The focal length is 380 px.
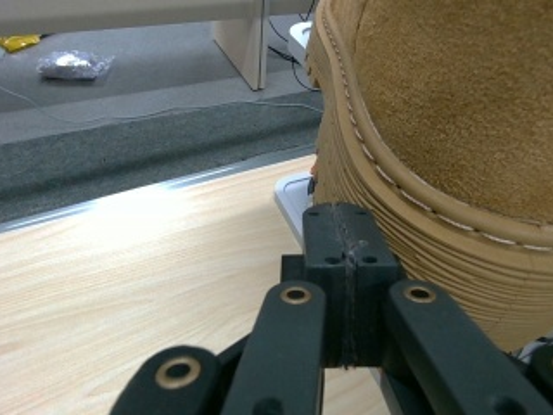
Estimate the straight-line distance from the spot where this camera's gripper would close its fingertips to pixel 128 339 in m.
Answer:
0.23

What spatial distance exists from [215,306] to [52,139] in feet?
4.45

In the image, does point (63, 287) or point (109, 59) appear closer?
point (63, 287)

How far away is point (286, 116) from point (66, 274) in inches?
54.05

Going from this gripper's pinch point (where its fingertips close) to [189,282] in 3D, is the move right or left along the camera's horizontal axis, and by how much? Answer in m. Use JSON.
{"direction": "left", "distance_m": 0.091}

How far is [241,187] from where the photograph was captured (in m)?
0.40

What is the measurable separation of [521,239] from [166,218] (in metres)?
0.31

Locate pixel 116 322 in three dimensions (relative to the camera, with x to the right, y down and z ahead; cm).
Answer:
(-12.2, 8.8, 29.6)

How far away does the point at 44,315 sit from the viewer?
0.974ft

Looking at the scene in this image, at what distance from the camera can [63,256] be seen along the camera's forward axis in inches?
13.08

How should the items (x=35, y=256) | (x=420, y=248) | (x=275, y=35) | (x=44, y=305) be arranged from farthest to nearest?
1. (x=275, y=35)
2. (x=35, y=256)
3. (x=44, y=305)
4. (x=420, y=248)

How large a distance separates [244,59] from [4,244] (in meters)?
1.54

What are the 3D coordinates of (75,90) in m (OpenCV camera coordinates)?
(-0.832, -0.485, 1.613)

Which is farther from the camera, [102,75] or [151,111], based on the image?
[102,75]

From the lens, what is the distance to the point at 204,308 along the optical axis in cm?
30.7

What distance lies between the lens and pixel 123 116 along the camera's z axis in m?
1.51

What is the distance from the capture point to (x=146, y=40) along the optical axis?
1954mm

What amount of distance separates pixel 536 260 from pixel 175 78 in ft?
5.94

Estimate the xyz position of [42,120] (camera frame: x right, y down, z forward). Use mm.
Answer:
(-875, -328, 1467)

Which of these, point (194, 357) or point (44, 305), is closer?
point (194, 357)

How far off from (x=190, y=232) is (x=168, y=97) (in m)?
1.42

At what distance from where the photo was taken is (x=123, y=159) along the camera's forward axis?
134.6cm

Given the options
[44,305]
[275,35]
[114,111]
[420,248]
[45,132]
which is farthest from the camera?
[275,35]

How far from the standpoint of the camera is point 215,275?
32.8 cm

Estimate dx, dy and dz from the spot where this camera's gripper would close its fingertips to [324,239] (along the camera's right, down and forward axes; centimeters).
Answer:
(-0.6, 0.0, -2.2)

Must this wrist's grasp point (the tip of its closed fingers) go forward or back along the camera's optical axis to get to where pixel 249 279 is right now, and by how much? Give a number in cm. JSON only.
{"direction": "forward", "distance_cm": 21.4}

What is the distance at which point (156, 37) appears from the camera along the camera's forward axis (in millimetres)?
1979
